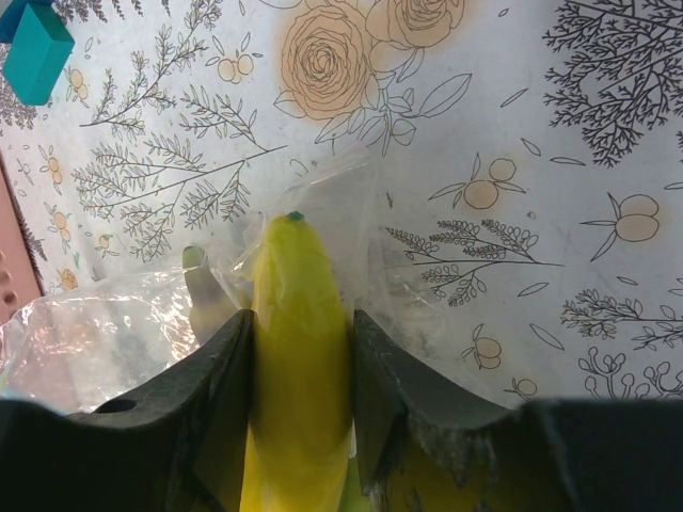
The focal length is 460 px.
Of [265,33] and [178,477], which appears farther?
[265,33]

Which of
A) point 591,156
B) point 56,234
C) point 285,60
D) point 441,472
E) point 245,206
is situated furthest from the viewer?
point 56,234

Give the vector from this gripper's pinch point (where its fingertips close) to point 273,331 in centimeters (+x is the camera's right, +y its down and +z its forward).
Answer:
(-0.6, 0.1, -2.0)

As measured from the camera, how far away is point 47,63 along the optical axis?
23.4 cm

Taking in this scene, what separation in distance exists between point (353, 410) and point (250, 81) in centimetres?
14.1

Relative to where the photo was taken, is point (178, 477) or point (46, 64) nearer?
point (178, 477)

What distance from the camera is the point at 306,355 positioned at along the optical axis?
5.01 inches

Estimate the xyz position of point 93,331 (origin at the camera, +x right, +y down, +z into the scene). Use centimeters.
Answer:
(-16.7, 5.1, 29.6)

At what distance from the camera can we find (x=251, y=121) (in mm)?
200

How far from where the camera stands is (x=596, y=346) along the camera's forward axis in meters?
0.166

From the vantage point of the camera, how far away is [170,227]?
0.241m

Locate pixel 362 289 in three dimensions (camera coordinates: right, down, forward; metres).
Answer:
(0.008, 0.014, 0.199)

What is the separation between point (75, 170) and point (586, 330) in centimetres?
27.4

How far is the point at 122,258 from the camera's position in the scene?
26.7 centimetres

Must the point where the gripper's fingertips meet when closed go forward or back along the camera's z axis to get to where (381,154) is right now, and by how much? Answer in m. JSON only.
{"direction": "forward", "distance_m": 0.031}

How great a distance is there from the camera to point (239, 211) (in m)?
0.218

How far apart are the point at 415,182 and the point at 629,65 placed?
0.236 ft

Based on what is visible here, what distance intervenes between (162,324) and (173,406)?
0.211 m

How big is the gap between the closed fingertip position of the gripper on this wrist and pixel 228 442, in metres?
0.058

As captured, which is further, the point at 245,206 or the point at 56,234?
the point at 56,234

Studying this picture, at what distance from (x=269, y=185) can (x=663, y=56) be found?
143 millimetres

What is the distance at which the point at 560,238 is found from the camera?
0.161 m

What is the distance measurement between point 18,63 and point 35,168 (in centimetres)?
6.7

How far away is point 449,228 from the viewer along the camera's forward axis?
176 millimetres

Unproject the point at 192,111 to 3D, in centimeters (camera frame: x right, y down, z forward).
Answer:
(-7.0, -6.8, 21.3)

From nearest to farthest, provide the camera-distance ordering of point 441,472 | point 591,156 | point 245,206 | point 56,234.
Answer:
point 441,472, point 591,156, point 245,206, point 56,234

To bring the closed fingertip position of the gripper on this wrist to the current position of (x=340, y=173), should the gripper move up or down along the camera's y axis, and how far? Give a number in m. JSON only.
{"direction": "up", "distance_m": 0.053}
